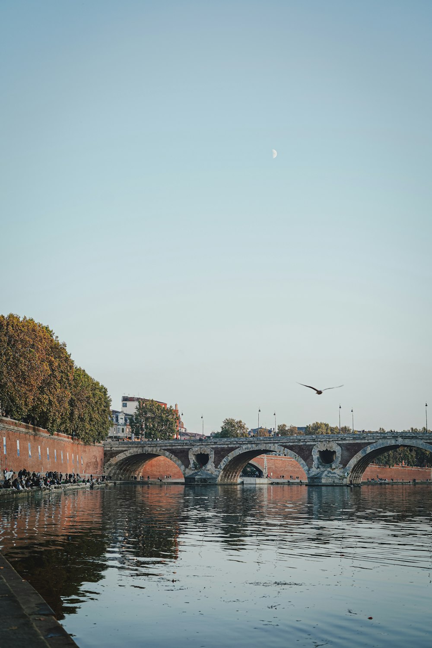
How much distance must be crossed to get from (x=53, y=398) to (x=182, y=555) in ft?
173

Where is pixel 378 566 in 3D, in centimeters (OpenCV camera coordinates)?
(503, 751, 2181)

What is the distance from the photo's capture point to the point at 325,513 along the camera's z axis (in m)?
45.7

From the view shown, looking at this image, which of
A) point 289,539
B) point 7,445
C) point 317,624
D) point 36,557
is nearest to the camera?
point 317,624

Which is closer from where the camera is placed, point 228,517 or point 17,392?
point 228,517

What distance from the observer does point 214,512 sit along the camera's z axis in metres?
46.0

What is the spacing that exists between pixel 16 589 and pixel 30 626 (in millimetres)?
3118

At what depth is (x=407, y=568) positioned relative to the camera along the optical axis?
70.7ft

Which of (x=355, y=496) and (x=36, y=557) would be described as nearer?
(x=36, y=557)

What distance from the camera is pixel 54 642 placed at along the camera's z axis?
1008cm

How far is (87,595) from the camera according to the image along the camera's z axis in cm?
1614

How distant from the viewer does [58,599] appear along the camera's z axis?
15.4 metres

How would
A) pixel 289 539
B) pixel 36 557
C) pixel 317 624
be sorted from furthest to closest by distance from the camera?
pixel 289 539 → pixel 36 557 → pixel 317 624

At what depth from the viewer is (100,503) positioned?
51.9 metres

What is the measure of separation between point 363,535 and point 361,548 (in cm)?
543

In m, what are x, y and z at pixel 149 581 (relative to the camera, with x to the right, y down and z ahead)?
(-1.70, 6.60, 18.08)

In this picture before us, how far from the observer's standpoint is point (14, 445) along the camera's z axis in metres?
65.7

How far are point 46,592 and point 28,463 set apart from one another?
58106 millimetres

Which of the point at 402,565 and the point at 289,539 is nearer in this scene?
the point at 402,565

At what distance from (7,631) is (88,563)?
1105 cm

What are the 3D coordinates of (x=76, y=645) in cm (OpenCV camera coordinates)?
(-205, 472, 1037)

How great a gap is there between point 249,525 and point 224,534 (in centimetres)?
512

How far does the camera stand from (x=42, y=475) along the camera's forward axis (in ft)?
245
